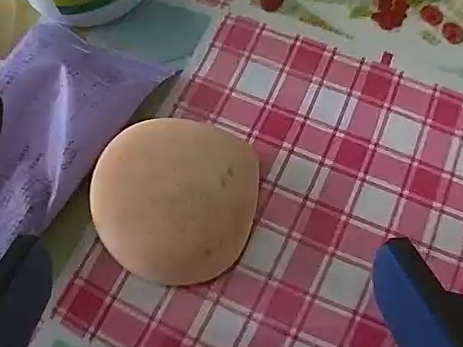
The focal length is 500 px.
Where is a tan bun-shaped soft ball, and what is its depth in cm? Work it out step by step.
Location: (174, 186)
Opposite edges: (156, 283), (188, 120)
Size in pixels = √((188 − 156)² + (283 − 120)²) = 166 px
Real size ≈ 4.9 cm
Depth = focal length × real size ÷ size in pixels = 500 × 4.9 ÷ 166 = 14.8 cm
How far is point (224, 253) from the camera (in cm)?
13.6
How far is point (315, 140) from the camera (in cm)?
16.0
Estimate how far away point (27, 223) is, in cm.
14.3
